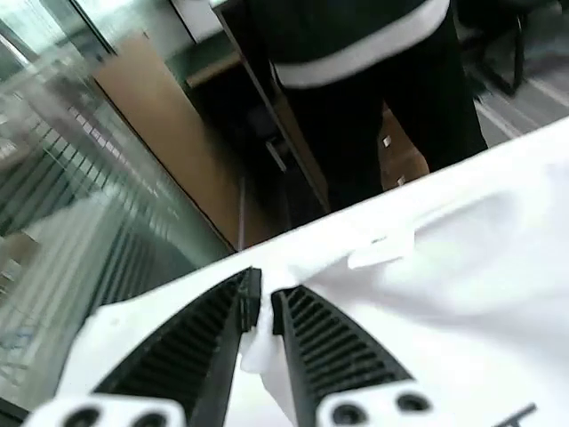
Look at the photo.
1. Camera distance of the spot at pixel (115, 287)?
About 91.4 centimeters
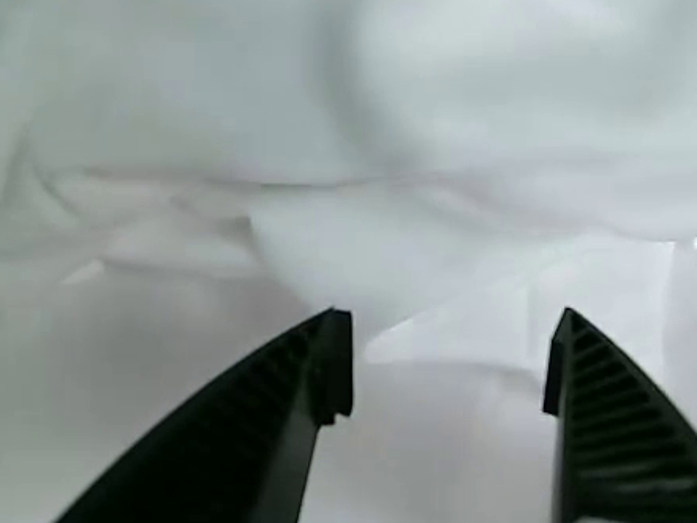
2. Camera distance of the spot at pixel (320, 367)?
About 12.5 centimeters
